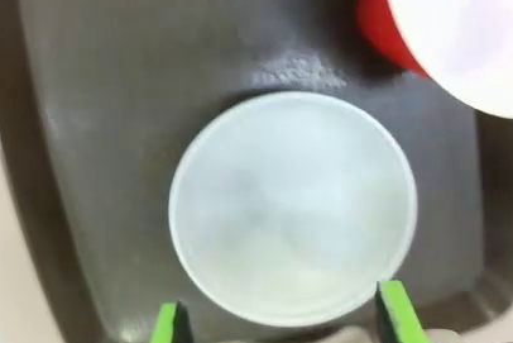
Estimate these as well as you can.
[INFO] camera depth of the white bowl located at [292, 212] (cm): 25.8
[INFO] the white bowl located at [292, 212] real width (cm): 14.1
